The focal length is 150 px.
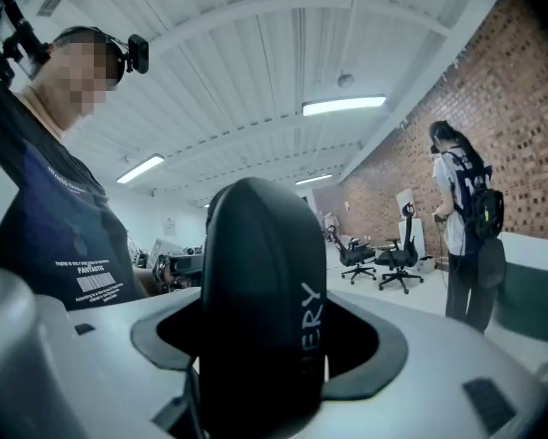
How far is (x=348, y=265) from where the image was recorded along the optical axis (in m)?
2.533

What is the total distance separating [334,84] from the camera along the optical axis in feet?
5.347

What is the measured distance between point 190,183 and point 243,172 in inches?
62.97

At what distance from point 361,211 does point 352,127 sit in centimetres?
254.5

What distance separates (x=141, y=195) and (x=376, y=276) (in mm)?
5592

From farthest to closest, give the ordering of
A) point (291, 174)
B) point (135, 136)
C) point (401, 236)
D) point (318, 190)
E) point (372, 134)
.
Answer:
point (318, 190) > point (291, 174) > point (372, 134) > point (401, 236) > point (135, 136)

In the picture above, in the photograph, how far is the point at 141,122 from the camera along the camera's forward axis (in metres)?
1.440

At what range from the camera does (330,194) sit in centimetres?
620.5

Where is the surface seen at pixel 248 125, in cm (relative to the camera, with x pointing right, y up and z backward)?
(-42.1, 158.9, -227.1)

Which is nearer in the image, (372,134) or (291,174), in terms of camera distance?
(372,134)

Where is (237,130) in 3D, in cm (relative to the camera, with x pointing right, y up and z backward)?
(-61.8, 153.1, -231.1)

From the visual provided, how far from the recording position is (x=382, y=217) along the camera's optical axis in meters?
3.309

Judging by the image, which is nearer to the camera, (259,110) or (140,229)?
(259,110)

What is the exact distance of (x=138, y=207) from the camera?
2.907 m

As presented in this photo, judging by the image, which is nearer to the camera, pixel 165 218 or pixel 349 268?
pixel 349 268

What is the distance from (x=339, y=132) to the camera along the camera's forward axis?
9.732 ft

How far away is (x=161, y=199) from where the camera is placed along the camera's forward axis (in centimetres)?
370.8

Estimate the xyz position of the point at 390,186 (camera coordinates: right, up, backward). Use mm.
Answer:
(2506, 690, -2770)

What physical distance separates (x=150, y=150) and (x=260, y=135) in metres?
2.011

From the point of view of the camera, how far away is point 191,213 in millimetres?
4950

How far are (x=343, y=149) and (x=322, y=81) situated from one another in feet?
7.695

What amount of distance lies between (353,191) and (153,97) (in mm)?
5355

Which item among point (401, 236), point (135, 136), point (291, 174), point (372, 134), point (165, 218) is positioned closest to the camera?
point (135, 136)
